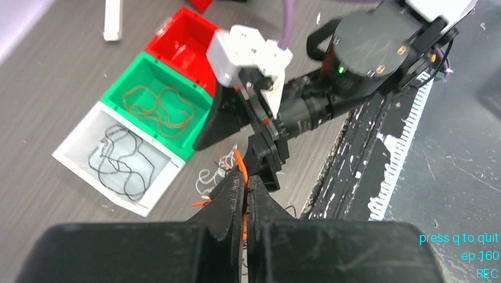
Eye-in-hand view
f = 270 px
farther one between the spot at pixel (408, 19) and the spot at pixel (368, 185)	spot at pixel (368, 185)
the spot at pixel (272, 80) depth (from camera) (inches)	8.3
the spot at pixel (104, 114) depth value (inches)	18.9
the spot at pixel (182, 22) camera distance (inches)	21.4
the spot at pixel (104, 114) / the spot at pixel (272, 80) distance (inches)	15.3
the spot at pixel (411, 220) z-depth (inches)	20.1
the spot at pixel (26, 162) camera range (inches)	20.4
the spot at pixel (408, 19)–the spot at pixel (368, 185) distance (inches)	15.0
